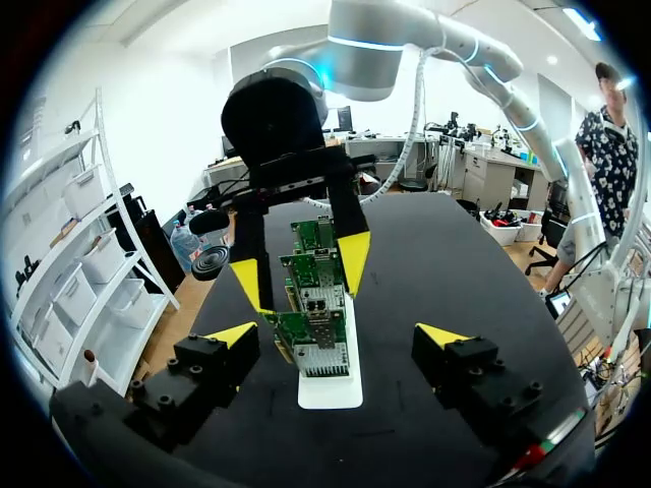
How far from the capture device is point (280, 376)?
0.250 metres

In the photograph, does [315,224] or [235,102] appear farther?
[315,224]

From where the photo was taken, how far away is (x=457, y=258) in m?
0.411

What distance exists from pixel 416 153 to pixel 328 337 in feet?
9.626

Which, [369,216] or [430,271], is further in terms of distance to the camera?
[369,216]

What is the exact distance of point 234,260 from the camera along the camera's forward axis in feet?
0.477

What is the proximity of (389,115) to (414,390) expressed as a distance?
302.4cm

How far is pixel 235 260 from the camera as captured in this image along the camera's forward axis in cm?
14.6

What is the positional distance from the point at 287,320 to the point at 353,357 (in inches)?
5.92

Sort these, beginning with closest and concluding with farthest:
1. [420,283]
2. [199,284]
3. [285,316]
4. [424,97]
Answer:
[285,316]
[420,283]
[199,284]
[424,97]

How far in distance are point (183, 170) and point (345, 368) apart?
8.890 ft

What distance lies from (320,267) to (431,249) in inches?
12.54

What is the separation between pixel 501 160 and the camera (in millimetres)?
1401

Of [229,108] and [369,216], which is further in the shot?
[369,216]

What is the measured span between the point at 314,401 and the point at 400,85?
10.503 ft

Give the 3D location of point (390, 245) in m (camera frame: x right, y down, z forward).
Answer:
(0.125, -0.007, 0.477)

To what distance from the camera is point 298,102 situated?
0.111 m

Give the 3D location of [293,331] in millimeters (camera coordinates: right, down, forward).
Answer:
(-36, 72, 172)

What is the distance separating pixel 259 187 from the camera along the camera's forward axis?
160 millimetres

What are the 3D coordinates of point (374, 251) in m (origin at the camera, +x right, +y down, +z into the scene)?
(0.087, 0.007, 0.464)

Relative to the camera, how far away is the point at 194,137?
2.035m

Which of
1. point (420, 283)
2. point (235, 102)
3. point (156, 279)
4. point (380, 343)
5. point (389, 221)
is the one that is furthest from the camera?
point (156, 279)

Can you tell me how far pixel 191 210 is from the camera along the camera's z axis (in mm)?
1876
